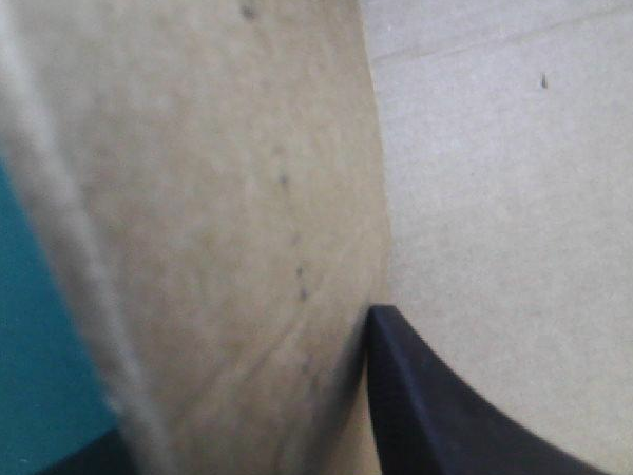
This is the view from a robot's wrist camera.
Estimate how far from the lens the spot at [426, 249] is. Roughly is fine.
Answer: roughly 7 inches
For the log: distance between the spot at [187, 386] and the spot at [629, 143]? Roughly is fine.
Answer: roughly 6 inches
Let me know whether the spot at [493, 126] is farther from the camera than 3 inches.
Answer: yep
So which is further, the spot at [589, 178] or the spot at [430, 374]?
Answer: the spot at [589, 178]
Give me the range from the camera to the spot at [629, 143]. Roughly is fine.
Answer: roughly 6 inches
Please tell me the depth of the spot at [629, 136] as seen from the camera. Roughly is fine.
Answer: roughly 6 inches
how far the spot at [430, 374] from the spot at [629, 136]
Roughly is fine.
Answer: roughly 5 inches
